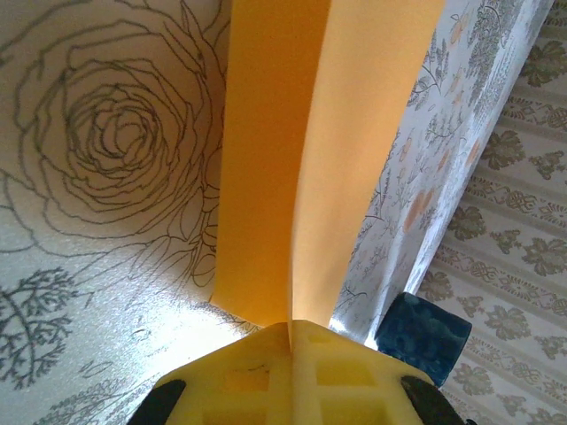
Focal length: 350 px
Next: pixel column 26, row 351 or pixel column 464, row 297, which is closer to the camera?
pixel column 26, row 351
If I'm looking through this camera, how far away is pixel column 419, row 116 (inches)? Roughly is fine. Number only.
7
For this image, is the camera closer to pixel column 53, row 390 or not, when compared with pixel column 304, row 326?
Yes
